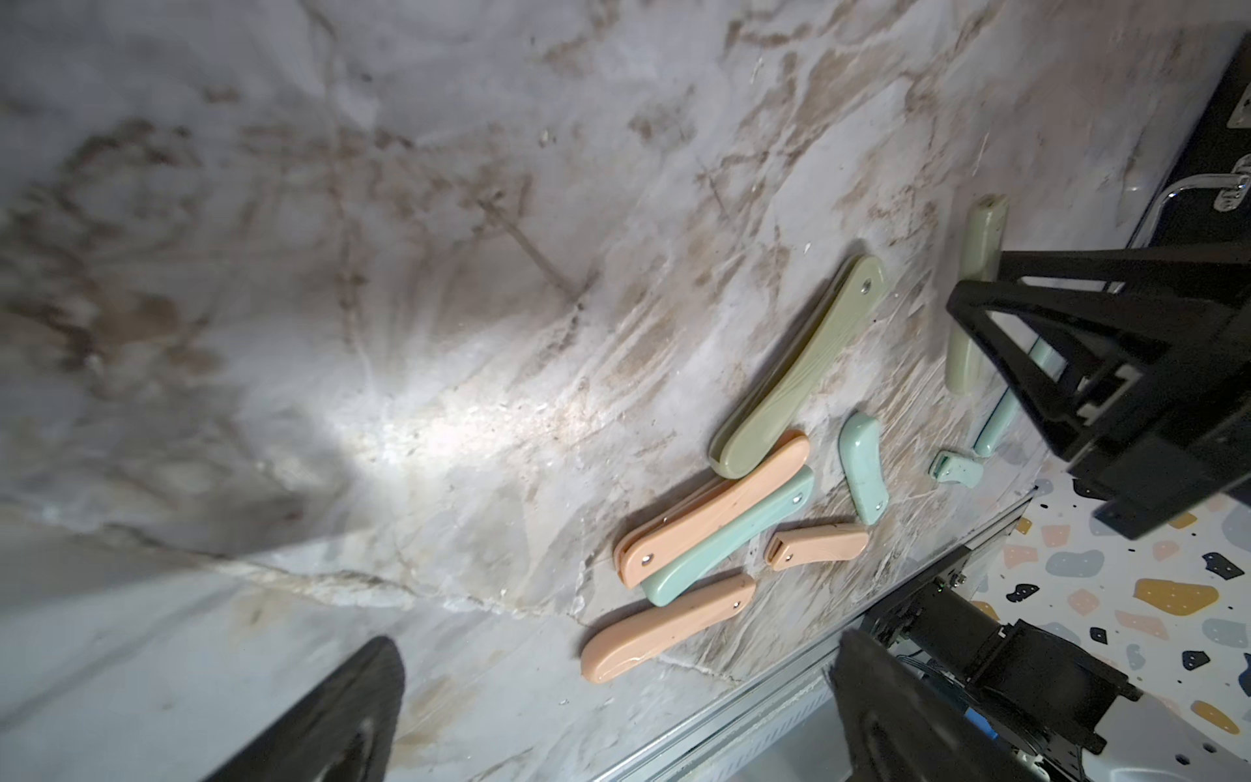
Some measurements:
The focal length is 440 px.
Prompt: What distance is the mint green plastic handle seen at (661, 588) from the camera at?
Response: About 17.9 cm.

